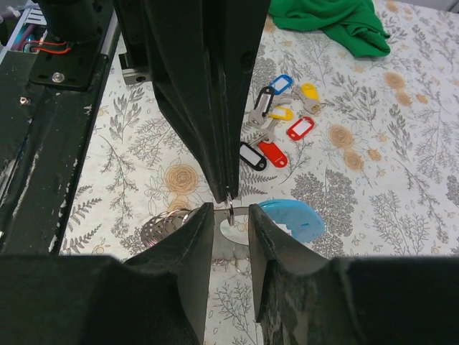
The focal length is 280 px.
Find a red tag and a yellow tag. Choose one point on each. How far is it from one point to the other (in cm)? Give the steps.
Red tag: at (303, 126), depth ≈ 39.9 cm
Yellow tag: at (281, 113), depth ≈ 40.2 cm
Gap across the image ≈ 3.6 cm
Depth gap = 40.2 − 39.9 = 0.3 cm
Straight-line distance = √(gap across the image² + depth gap²) = √(3.6² + 0.3²) = 3.6 cm
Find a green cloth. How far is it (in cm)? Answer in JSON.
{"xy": [349, 21], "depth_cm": 48.4}
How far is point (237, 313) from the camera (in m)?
0.282
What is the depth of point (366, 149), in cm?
40.4
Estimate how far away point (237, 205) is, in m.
0.332
